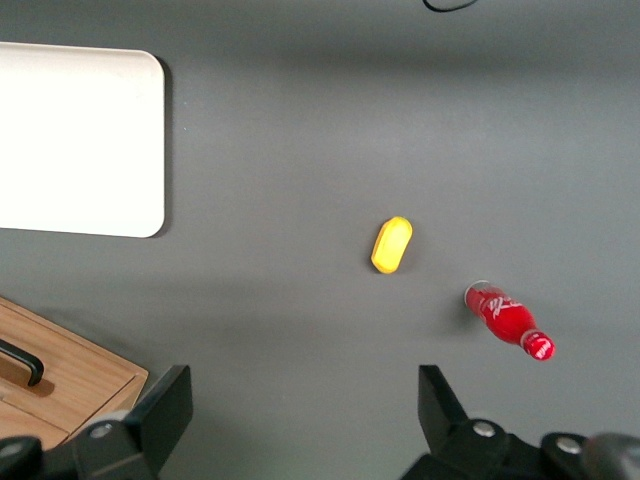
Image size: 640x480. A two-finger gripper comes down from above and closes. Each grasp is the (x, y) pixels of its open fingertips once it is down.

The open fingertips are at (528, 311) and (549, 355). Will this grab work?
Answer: Yes

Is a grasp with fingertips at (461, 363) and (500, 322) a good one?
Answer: No

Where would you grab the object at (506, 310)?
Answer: [[507, 363], [544, 307]]

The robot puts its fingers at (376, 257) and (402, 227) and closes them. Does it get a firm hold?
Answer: No

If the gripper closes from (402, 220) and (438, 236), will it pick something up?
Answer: No

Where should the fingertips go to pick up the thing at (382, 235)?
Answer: [[371, 234], [407, 250]]

